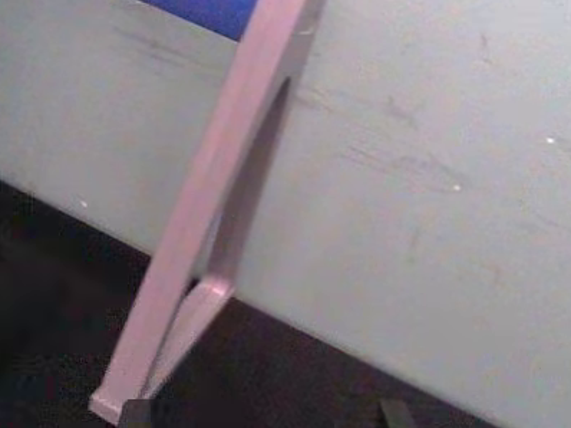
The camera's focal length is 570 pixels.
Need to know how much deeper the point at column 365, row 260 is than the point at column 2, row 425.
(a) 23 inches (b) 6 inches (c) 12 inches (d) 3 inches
b
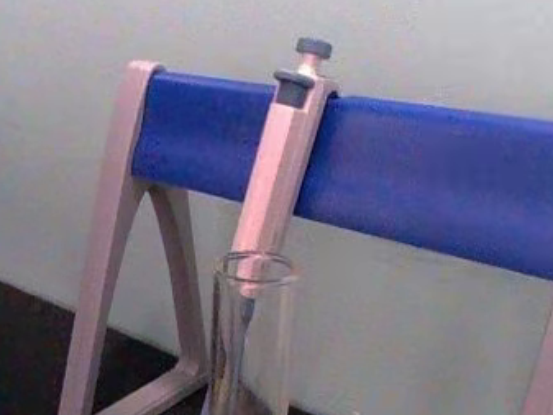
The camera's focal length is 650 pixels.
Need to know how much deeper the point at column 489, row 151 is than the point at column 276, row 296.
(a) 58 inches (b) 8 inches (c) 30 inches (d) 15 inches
b
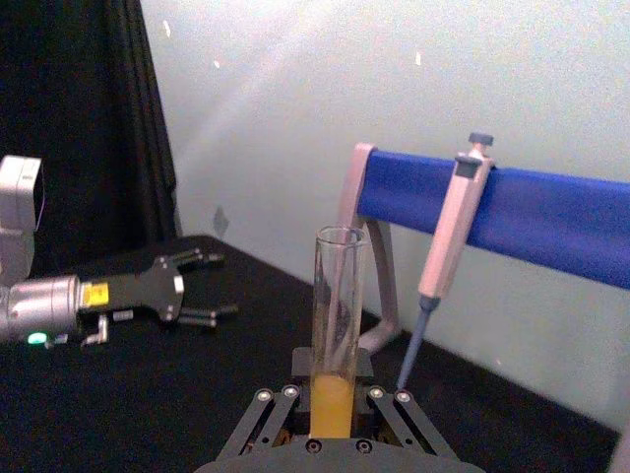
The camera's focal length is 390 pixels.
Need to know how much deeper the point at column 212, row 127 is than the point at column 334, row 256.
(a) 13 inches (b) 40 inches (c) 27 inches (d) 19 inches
c
